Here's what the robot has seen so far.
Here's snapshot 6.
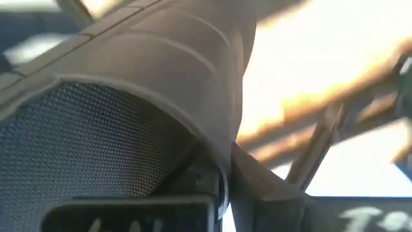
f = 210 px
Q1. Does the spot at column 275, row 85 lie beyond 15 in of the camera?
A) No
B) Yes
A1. A

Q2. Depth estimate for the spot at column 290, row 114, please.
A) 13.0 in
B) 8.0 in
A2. A

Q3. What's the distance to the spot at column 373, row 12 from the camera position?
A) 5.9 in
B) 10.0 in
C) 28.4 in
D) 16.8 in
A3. B

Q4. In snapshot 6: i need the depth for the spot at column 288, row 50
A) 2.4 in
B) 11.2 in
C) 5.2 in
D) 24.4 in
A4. B

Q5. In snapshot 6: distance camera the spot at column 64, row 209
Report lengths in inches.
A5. 1.4 in

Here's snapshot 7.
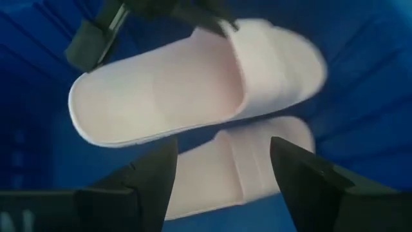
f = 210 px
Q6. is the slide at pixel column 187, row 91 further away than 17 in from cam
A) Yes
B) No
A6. B

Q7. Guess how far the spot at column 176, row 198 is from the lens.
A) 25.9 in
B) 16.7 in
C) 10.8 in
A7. C

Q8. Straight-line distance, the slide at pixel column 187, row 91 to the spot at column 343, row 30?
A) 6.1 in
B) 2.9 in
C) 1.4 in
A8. A

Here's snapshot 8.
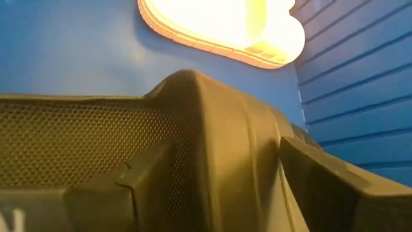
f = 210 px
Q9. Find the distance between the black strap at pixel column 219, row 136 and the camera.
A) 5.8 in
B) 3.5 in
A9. B

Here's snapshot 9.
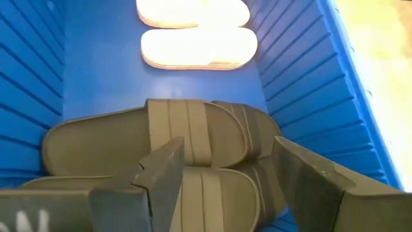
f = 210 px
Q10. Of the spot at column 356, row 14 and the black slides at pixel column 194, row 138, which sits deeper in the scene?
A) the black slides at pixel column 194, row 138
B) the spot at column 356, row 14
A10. B

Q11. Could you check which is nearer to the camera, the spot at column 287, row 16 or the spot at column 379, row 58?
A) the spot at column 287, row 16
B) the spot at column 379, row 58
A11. A

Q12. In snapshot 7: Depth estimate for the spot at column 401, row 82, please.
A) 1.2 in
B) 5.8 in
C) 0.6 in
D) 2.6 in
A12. B

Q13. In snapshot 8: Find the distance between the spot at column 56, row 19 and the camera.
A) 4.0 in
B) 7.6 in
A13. B

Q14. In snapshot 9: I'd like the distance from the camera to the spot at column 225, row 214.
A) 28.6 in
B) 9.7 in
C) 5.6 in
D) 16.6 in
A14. B

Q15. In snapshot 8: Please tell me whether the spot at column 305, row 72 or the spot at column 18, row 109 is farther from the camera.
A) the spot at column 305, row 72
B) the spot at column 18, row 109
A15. A

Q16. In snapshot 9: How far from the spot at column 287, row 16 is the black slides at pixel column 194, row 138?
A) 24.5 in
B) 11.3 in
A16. B

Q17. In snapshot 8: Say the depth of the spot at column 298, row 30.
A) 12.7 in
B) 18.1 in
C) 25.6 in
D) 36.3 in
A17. A

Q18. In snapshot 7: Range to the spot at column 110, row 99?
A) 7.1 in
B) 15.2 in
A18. A

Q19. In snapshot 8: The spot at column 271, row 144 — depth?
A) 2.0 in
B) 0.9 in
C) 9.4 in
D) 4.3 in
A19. D

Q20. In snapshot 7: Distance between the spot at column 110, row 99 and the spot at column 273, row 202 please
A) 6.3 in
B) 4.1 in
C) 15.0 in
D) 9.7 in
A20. D

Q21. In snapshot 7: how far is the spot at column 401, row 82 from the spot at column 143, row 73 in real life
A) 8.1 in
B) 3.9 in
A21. A

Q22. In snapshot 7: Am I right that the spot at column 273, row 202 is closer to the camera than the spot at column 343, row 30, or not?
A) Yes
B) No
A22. B

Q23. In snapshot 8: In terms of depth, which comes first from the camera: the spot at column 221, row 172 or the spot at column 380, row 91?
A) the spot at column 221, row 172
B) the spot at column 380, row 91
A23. A

